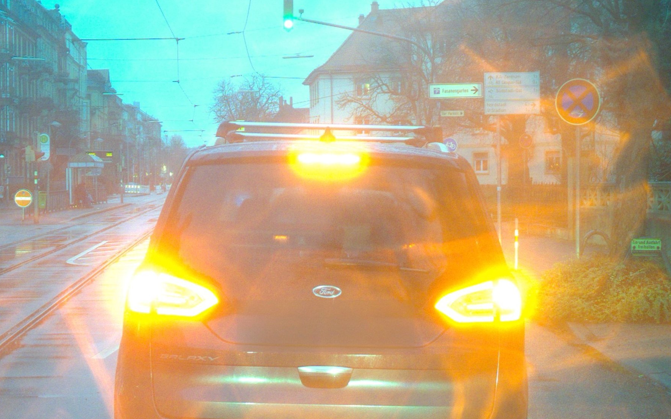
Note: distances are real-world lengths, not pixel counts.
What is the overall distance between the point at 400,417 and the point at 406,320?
381mm

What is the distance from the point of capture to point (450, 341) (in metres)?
5.20

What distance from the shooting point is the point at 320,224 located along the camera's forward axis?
16.9 feet

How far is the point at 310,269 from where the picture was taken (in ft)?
17.0

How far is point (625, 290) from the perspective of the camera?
48.2ft

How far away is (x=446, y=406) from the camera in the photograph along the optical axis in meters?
5.13

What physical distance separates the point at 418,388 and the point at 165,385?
1.02 meters

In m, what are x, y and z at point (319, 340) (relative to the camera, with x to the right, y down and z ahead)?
(-0.06, 0.52, 5.17)

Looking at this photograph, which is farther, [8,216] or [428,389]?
[8,216]

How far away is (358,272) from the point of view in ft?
17.0

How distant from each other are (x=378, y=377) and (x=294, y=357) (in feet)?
1.14

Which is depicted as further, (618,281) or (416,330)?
(618,281)

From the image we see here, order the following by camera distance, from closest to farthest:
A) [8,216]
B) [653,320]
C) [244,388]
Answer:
[244,388] < [653,320] < [8,216]

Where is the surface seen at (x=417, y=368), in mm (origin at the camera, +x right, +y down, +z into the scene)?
(322, 624, 5128)

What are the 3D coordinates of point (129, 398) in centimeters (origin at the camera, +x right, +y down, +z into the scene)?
(-83, 76, 520)

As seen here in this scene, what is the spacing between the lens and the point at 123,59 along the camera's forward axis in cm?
4711

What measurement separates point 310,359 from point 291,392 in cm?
15

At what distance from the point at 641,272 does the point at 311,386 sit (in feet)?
34.2

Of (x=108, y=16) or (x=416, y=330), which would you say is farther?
(x=108, y=16)

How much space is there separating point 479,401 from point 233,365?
0.99m

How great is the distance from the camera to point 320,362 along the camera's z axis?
16.9ft

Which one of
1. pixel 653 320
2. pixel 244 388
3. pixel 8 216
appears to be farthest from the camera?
pixel 8 216

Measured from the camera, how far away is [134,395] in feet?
17.3
